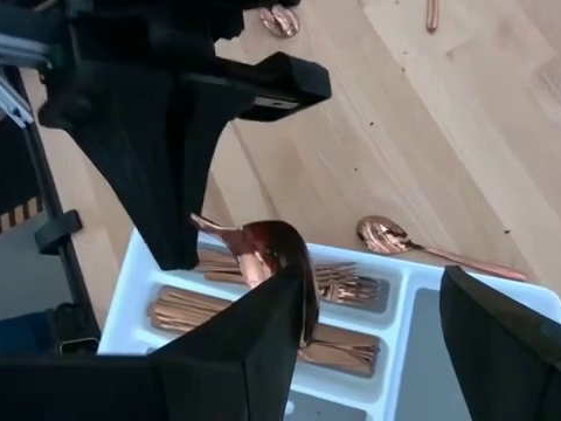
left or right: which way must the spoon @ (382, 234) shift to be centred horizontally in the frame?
left

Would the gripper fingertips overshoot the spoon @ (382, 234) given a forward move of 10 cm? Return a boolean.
false

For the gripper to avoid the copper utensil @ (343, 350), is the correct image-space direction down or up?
up

